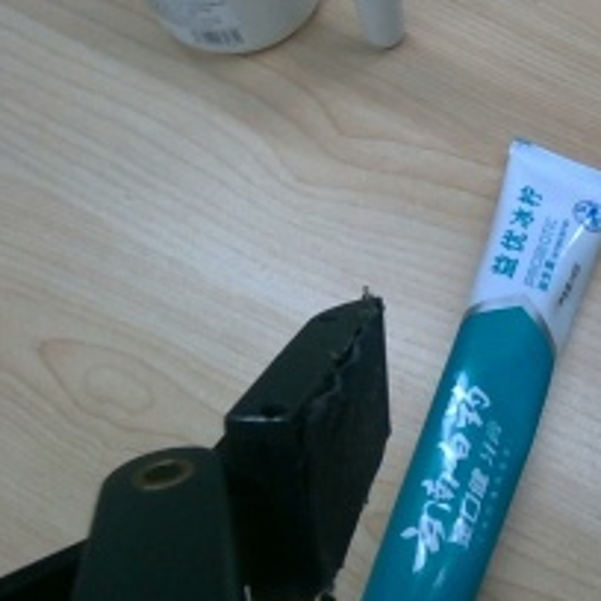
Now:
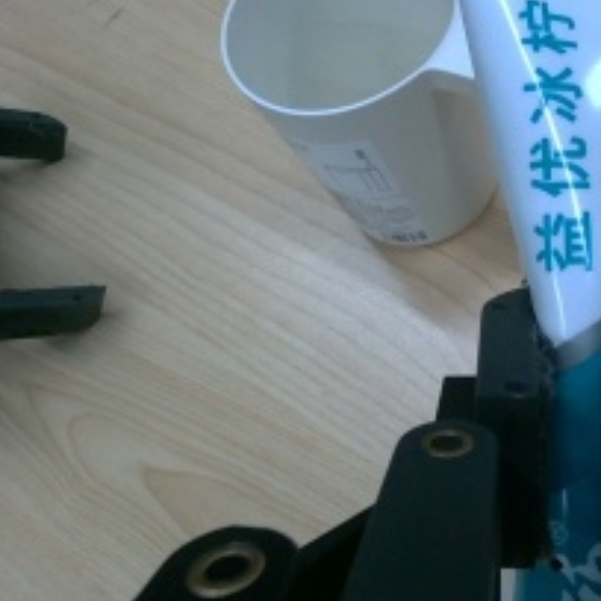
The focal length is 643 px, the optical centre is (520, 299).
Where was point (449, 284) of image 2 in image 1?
[269, 94]
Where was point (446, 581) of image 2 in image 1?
on the gripper
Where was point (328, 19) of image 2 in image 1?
out of view
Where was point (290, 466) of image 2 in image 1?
[86, 268]
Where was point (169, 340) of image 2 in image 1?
out of view
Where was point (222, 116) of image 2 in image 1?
out of view
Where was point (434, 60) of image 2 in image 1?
out of view
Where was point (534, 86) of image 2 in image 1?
moved
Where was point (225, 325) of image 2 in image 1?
[11, 133]
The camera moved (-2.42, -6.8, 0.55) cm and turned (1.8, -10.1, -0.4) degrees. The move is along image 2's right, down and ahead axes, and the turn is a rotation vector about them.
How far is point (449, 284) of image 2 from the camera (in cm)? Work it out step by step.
Same point in image 1: (269, 94)
Lens distortion: small
Without the rotation = (269, 94) rotated by (-1.8, 10.1, 0.4) degrees = (395, 124)
Disparity in y = 124 - 284 = -160 px
Pixels from centre = 124 - 299 = -175 px
Depth = (focal length · move down - pixels from centre · move ahead) / disparity = (643 · (-6.8) - (-175) · 0.55) / (-160) = (-4372.4 - (-96.25)) / (-160) = -4276.15 / (-160) = 26.7 cm
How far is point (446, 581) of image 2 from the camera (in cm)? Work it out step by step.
Same point in image 1: it moves with the camera, so can't triangulate
Estimated depth ≈ 5.1 cm
